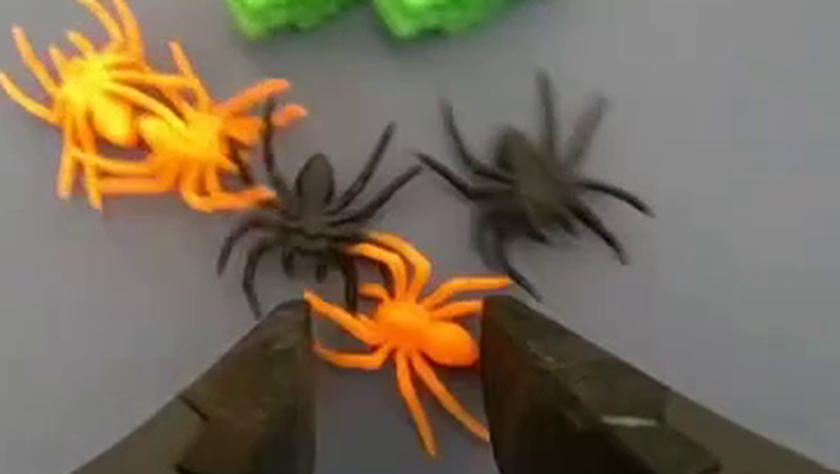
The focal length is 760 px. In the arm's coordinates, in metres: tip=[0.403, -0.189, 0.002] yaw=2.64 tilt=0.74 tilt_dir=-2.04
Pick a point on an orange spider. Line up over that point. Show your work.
Orange spider: pixel (397, 324)
Where the gripper would land: (392, 345)
Error right in the picture: about 0.002 m
Error up in the picture: about 0.003 m
Picture right, in the arm's axes = (cos(yaw), sin(yaw)) = (cos(2.64), sin(2.64)) = (-0.877, 0.481)
Picture up, in the arm's axes = (-sin(yaw), cos(yaw)) = (-0.481, -0.877)
Move = error right * picture right + error up * picture up = 0.002 * (-0.877, 0.481) + 0.003 * (-0.481, -0.877) = (-0.003, -0.002) m
Target = tip + move = (0.403, -0.189) + (-0.003, -0.002) = (0.400, -0.191) m
Length of the move = sqrt((-0.003)^2 + (-0.002)^2) = 0.004 m
Lined up already (within 0.02 m)? 0.004 < 0.02, so yes
